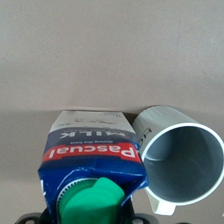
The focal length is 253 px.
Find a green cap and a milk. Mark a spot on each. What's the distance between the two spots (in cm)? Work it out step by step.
Green cap: at (90, 211), depth ≈ 12.2 cm
Milk: at (90, 165), depth ≈ 13.2 cm
Offset across the image ≈ 2.1 cm
Depth offset = 13.2 - 12.2 = 1.0 cm
Distance = sqrt(offset across the image^2 + depth offset^2) = sqrt(2.1^2 + 1.0^2) = 2.3 cm
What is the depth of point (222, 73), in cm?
30.7
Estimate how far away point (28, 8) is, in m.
0.280
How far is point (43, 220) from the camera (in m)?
0.122
